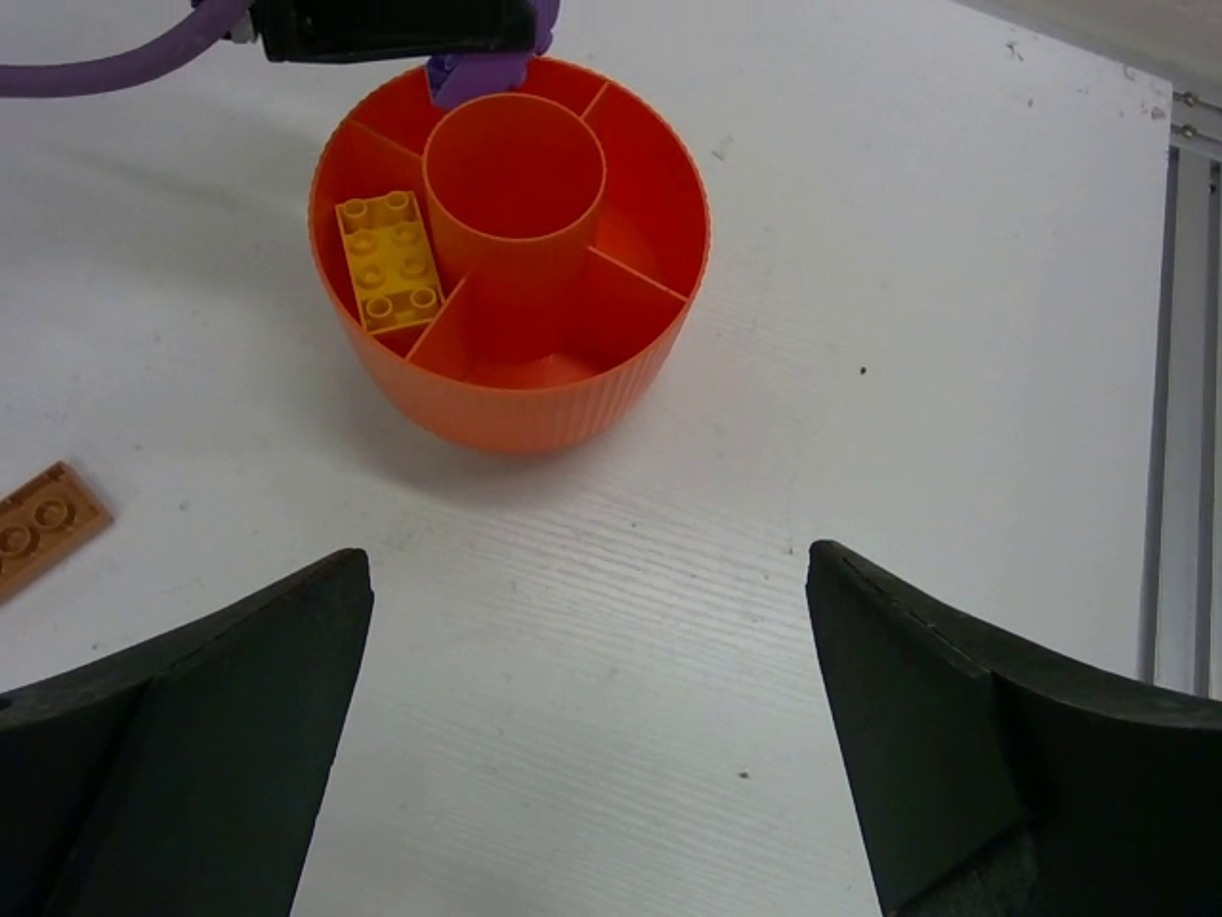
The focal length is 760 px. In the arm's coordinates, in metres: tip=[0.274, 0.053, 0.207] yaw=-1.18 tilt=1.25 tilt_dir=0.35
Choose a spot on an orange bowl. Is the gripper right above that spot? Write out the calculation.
Orange bowl: pixel (562, 201)
Spot straight below the gripper: (549, 667)
Error right in the image ≈ -0.003 m
Error up in the image ≈ 0.163 m
Image right, in the arm's axes = (cos(yaw), sin(yaw)) = (cos(-1.18), sin(-1.18)) = (0.381, -0.925)
Image up, in the arm's axes = (-sin(yaw), cos(yaw)) = (0.925, 0.381)
Move = error right × image right + error up × image up = -0.003 × (0.381, -0.925) + 0.163 × (0.925, 0.381) = (0.150, 0.065) m
Target = tip + move = (0.274, 0.053) + (0.150, 0.065) = (0.424, 0.118) m
Length of the move = √(0.150² + 0.065²) = 0.163 m
Lined up (within 0.02 m)? 0.163 ≥ 0.02, so no
